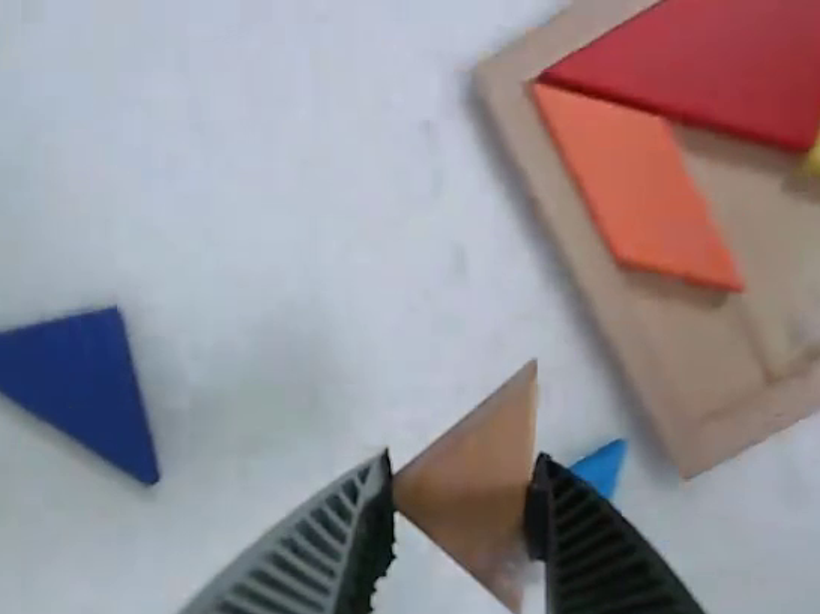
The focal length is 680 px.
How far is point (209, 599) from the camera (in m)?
0.088
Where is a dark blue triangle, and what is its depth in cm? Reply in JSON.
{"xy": [77, 383], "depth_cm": 17.2}
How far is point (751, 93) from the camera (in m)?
0.161
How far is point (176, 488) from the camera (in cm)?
18.3
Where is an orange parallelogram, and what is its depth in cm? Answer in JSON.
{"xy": [634, 189], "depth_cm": 16.4}
